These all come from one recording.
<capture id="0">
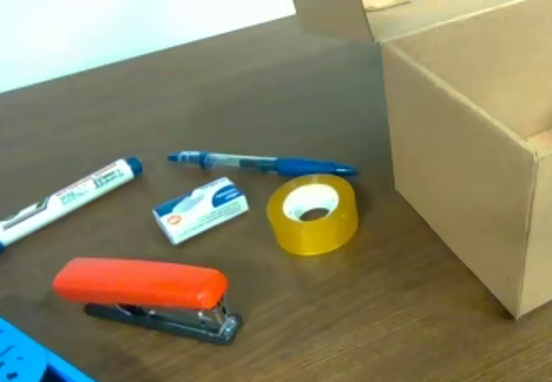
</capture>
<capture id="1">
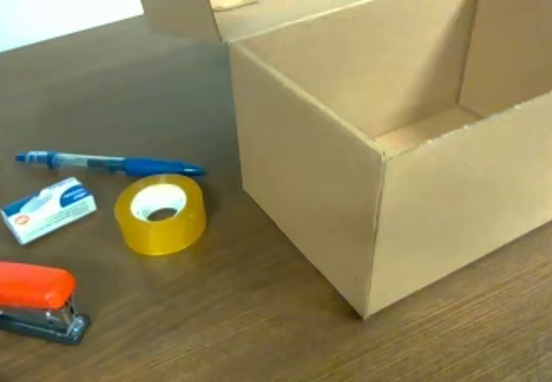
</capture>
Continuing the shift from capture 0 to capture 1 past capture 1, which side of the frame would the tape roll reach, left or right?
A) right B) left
B
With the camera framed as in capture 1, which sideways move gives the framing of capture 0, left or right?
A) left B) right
A
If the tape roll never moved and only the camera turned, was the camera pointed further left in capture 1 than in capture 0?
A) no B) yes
A
